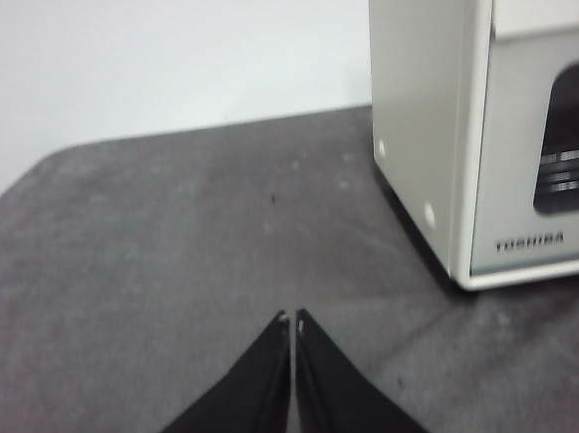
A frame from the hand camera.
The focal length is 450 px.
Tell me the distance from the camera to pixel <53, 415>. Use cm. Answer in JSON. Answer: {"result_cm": 27.0}
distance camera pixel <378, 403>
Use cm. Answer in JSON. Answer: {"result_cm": 7.6}
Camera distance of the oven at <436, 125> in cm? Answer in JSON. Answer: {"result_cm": 26.6}
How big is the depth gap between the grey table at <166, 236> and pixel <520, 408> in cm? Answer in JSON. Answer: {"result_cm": 20.4}
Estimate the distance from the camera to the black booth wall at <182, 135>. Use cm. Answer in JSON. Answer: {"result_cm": null}
